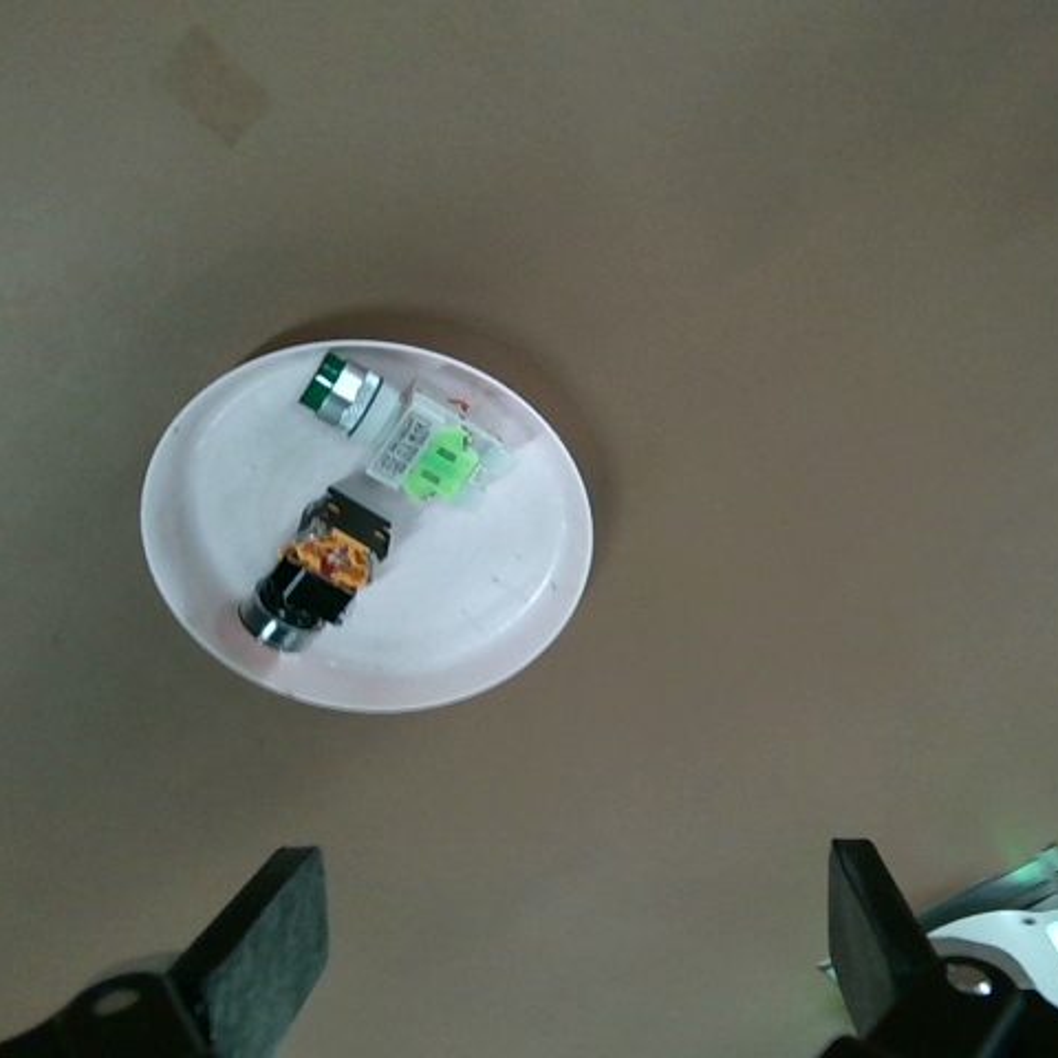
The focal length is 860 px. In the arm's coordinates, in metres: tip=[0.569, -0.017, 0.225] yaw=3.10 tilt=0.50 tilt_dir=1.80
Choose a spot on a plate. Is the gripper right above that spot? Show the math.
Plate: at (477, 589)
Where the gripper would land: (529, 408)
Offset right in the picture ≈ -0.032 m
Offset up in the picture ≈ -0.095 m
Picture right, in the arm's axes = (cos(yaw), sin(yaw)) = (cos(3.10), sin(3.10)) = (-0.999, 0.042)
Picture up, in the arm's axes = (-sin(yaw), cos(yaw)) = (-0.042, -0.999)
Move = offset right * picture right + offset up * picture up = -0.032 * (-0.999, 0.042) + (-0.095) * (-0.042, -0.999) = (0.036, 0.094) m
Target = tip + move = (0.569, -0.017) + (0.036, 0.094) = (0.605, 0.077) m
Length of the move = sqrt(0.036^2 + 0.094^2) = 0.101 m
Lined up (within 0.02 m)? 0.101 >= 0.02, so no
